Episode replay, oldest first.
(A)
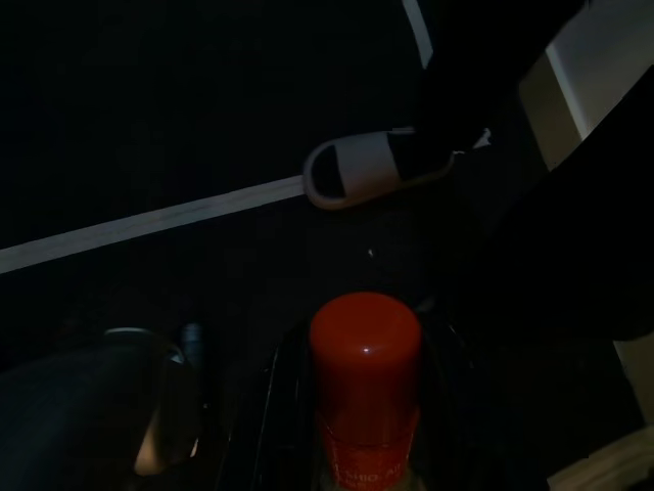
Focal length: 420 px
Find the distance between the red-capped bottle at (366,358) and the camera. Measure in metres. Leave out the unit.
0.079
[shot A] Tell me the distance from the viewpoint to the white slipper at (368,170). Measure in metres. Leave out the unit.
0.639
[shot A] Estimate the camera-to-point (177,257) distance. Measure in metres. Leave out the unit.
0.621
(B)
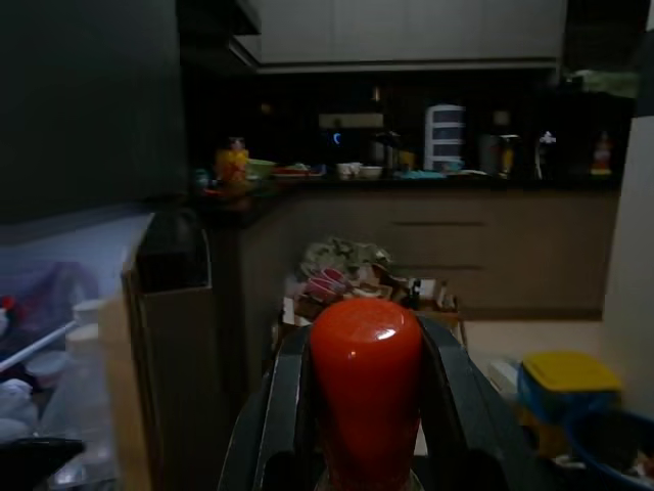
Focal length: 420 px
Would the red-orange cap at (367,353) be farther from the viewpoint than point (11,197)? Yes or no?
no
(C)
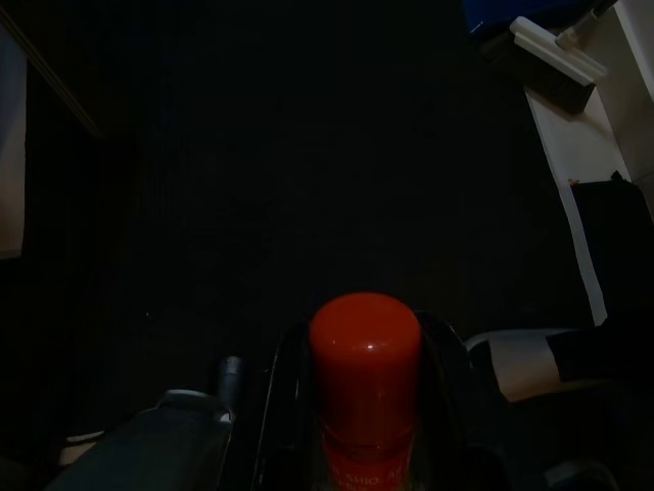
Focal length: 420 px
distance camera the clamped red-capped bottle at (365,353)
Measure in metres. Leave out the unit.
0.078
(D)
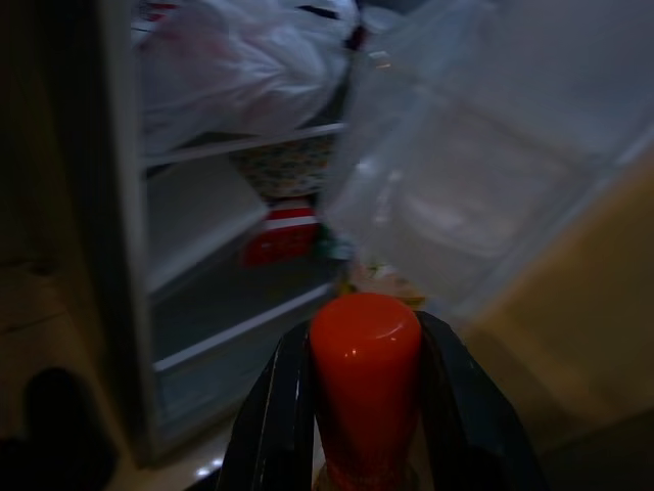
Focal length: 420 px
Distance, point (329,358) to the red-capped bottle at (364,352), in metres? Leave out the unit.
0.007
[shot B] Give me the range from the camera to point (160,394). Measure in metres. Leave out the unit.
0.355
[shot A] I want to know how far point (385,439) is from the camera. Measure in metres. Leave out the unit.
0.092
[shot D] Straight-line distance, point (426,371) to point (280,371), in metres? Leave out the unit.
0.031
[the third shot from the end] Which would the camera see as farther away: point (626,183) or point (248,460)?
point (626,183)
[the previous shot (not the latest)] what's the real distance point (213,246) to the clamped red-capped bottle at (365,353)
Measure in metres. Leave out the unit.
0.631
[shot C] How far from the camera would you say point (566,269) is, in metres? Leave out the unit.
0.740
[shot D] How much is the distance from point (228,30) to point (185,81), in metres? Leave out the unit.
0.055
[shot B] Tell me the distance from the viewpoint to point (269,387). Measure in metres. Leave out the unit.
0.078
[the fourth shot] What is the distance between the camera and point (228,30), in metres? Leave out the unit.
0.340
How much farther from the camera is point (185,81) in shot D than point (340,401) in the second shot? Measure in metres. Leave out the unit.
0.254
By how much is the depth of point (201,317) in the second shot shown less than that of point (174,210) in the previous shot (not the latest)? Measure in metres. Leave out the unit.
0.316
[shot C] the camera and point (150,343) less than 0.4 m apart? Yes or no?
no
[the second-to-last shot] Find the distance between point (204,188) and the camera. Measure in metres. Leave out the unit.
0.705
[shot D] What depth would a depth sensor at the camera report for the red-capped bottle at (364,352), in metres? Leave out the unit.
0.082
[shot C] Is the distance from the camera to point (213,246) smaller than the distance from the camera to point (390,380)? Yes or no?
no
